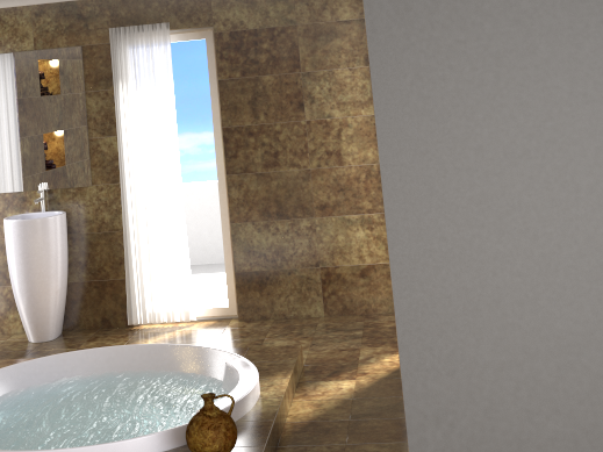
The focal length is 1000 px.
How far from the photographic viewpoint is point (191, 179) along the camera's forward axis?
23.2m

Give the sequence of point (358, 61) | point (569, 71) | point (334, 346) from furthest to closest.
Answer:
point (358, 61) > point (334, 346) > point (569, 71)

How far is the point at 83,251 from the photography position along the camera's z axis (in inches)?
309

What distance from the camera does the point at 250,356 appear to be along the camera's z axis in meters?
6.37

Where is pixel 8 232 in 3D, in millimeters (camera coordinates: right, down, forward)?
(-2141, 56, 7465)

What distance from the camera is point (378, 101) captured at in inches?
144

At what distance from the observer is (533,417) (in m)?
3.77

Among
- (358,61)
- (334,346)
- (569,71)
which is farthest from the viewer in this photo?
(358,61)

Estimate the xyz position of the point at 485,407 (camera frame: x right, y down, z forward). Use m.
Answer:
(0.63, 0.60, 3.78)

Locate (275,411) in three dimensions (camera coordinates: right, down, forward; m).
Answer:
(-0.13, 0.89, 5.34)

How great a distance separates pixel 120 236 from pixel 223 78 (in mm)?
1436

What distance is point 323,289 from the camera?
770 centimetres

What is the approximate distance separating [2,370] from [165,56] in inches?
101

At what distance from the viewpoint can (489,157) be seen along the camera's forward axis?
12.0 ft

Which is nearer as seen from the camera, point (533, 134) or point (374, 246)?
point (533, 134)

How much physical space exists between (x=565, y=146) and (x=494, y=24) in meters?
0.49

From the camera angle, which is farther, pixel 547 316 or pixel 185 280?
pixel 185 280

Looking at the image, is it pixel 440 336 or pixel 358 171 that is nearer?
pixel 440 336

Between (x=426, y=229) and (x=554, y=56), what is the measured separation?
0.76 metres

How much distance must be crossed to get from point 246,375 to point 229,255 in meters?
2.25

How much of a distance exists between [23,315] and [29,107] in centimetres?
153

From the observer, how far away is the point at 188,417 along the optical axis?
550cm

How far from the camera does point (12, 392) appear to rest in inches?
242
